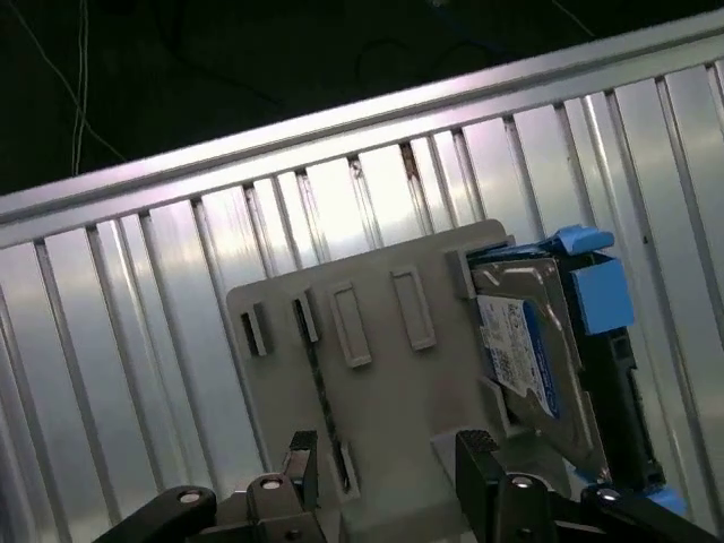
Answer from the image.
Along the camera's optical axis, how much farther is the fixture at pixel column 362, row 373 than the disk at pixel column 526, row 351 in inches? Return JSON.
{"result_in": 3.7}
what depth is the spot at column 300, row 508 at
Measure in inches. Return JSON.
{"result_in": 4.0}
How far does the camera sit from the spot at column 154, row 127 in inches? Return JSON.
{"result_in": 45.9}
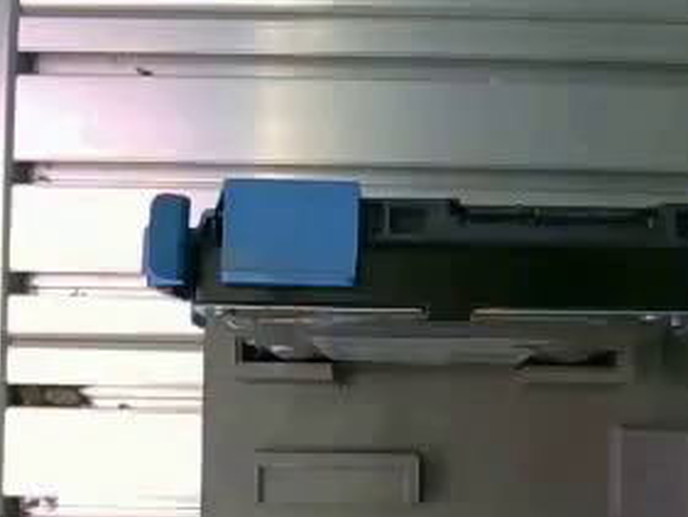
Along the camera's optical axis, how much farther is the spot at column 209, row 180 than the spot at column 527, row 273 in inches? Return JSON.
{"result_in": 6.6}
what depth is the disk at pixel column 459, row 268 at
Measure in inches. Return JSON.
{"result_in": 7.5}
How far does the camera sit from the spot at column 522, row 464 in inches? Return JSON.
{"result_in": 12.8}
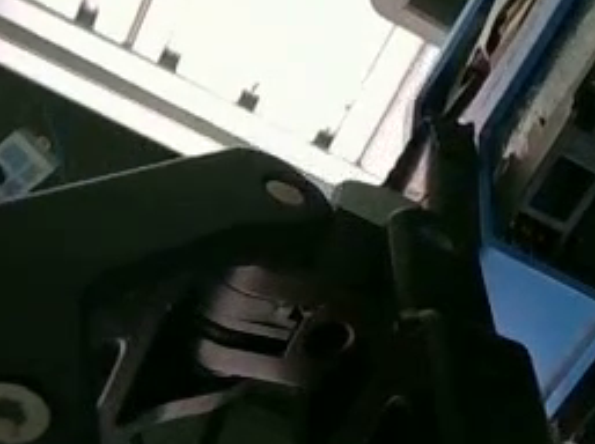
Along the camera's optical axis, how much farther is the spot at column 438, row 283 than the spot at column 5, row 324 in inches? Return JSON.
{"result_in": 1.0}
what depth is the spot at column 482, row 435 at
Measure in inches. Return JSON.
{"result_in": 3.1}
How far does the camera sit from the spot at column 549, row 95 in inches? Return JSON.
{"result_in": 4.8}
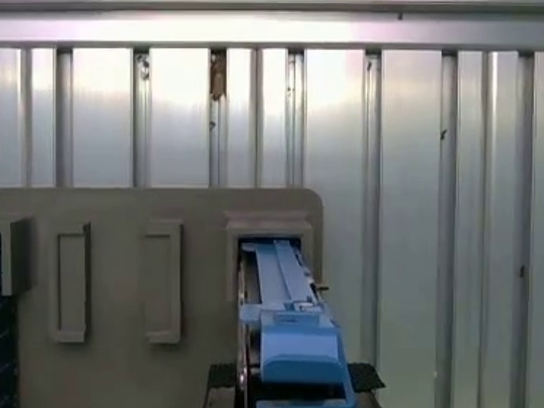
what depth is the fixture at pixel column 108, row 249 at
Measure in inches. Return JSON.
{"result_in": 11.5}
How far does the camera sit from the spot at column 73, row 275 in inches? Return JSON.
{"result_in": 11.3}
